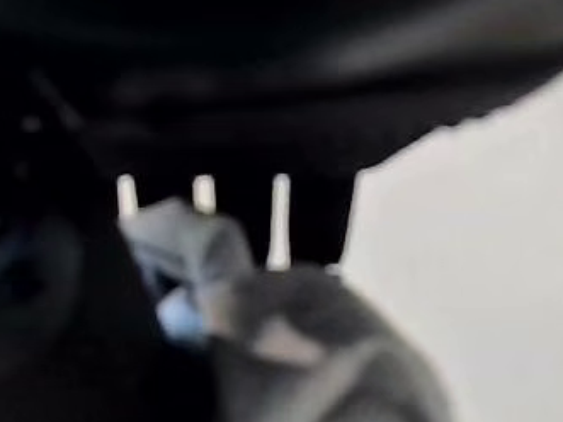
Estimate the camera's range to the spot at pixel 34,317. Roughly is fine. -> Around 6 cm
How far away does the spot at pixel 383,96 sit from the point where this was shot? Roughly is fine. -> Around 7 cm
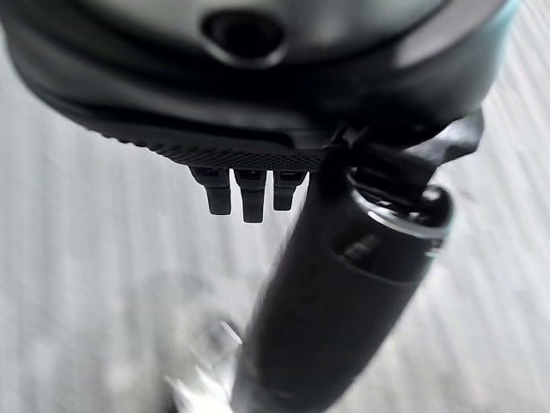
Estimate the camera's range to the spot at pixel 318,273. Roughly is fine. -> Around 8 cm
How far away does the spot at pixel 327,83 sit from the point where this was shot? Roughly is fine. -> Around 5 cm
